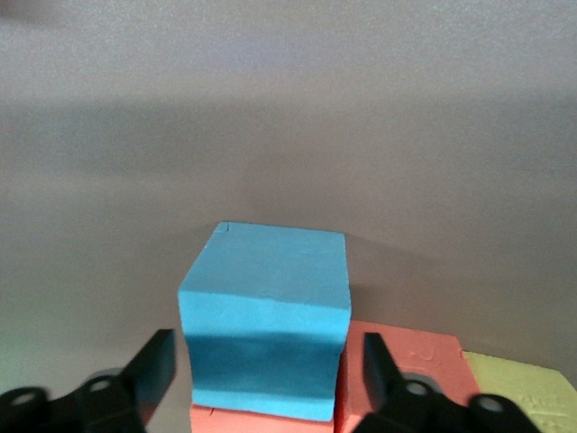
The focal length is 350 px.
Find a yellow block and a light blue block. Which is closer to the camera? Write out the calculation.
Yellow block: at (539, 390), depth ≈ 17.6 cm
Light blue block: at (265, 295), depth ≈ 12.2 cm
Comparison: 12.2 < 17.6
Answer: light blue block
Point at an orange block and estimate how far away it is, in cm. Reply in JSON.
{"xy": [434, 355], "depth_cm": 17.4}
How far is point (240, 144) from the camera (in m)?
0.156
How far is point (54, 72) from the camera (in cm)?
15.0
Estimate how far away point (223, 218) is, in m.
0.173
